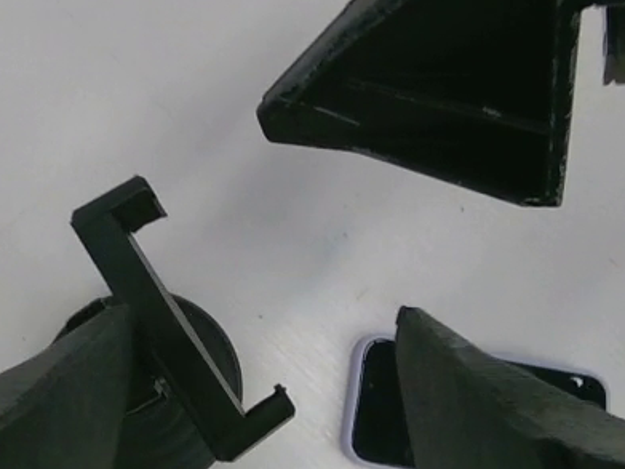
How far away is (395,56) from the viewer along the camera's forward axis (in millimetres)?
141

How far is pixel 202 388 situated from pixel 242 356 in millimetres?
202

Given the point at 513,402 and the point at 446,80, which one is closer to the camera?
the point at 513,402

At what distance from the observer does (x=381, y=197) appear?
398 mm

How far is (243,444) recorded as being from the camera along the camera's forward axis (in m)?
0.164

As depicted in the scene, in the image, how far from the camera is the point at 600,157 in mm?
426

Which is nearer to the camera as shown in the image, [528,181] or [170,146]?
[528,181]

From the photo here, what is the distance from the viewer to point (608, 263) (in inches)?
16.05

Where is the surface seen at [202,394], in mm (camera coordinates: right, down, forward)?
(-29, 42, 162)

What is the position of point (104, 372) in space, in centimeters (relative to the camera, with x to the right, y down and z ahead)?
(-4.1, 2.7, 12.0)

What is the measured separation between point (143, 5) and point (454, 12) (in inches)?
13.18

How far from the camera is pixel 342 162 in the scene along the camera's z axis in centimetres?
40.1

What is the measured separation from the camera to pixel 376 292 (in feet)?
1.254

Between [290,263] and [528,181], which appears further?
[290,263]

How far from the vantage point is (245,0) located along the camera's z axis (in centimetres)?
42.1

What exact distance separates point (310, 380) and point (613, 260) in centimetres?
20.8

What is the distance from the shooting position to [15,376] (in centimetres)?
9.6

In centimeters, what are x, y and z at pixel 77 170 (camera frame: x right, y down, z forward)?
(-14.4, -3.9, 37.6)

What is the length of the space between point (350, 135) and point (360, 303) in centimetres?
22.5

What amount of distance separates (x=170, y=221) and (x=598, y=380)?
27.3 centimetres

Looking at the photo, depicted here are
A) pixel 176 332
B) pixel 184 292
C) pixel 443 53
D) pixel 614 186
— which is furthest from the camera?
pixel 614 186

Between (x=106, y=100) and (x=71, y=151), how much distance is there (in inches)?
1.57

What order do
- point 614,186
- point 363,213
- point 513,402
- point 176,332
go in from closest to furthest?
point 513,402, point 176,332, point 363,213, point 614,186
